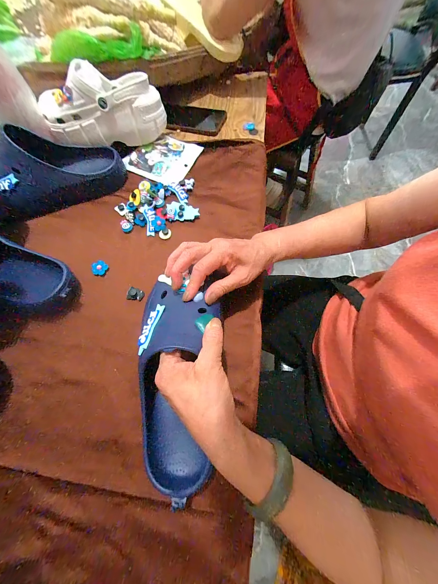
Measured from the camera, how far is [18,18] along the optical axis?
26.61 inches

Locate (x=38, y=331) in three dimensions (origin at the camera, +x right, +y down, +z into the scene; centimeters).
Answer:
(-26.9, 5.9, 32.6)

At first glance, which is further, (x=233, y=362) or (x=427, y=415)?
(x=233, y=362)

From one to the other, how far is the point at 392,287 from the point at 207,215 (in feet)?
0.959

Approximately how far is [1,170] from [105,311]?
0.976ft

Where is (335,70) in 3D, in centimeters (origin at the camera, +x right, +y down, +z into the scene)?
(27.4, -52.4, 51.6)

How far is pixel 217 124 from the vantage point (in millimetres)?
482

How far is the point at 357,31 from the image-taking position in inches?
18.10

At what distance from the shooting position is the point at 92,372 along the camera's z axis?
307mm

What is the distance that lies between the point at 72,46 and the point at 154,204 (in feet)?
1.040

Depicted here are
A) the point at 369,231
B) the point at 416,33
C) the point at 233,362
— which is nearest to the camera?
the point at 233,362

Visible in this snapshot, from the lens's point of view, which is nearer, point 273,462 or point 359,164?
point 273,462

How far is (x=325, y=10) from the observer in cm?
41.4

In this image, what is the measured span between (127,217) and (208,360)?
31.7cm

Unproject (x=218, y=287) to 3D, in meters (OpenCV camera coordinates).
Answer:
(0.000, -0.006, 0.270)

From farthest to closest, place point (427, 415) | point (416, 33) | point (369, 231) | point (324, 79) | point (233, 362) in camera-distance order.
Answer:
point (416, 33) > point (324, 79) > point (369, 231) > point (233, 362) > point (427, 415)

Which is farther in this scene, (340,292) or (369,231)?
(340,292)

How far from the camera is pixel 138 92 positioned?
38.6cm

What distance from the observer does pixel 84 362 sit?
31.4 cm

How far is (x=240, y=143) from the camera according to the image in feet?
1.485

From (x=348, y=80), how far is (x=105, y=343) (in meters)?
0.806

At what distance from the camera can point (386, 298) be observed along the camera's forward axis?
0.240 m

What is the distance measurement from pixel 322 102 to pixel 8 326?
0.841 metres
